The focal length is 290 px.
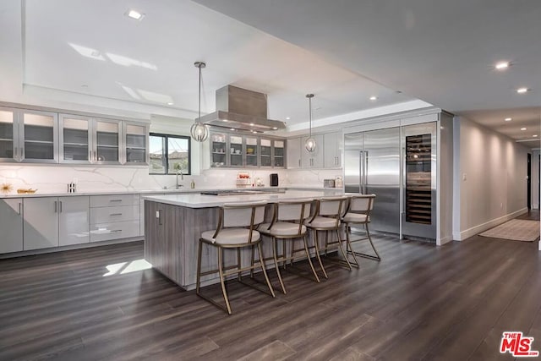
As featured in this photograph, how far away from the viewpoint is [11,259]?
13.7ft

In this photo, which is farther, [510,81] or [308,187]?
[308,187]

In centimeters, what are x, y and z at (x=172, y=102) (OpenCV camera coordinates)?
(-181, -143, 538)

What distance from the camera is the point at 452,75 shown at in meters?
3.31

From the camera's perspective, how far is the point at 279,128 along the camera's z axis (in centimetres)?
441

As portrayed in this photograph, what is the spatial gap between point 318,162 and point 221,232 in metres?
5.02

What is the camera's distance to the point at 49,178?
16.5 feet

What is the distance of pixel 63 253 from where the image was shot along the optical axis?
14.9 ft

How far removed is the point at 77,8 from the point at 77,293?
260 cm

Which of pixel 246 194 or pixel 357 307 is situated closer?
pixel 357 307

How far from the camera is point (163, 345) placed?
201 centimetres

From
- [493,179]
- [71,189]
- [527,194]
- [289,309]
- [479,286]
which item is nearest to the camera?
[289,309]

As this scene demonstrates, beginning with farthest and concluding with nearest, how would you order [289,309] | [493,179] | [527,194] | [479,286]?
[527,194]
[493,179]
[479,286]
[289,309]

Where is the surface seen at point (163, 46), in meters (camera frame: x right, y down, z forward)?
(-1.12, -1.40, 3.07)

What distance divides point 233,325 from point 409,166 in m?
4.46

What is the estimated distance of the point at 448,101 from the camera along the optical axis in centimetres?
437

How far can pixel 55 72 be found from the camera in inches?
151

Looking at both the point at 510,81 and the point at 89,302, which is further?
the point at 510,81

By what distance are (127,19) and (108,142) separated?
3.43 metres

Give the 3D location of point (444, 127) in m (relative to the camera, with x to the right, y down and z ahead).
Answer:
(3.04, -0.93, 5.13)

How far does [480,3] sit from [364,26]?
738mm

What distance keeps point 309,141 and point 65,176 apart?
4.33 m

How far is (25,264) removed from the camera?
3955 mm
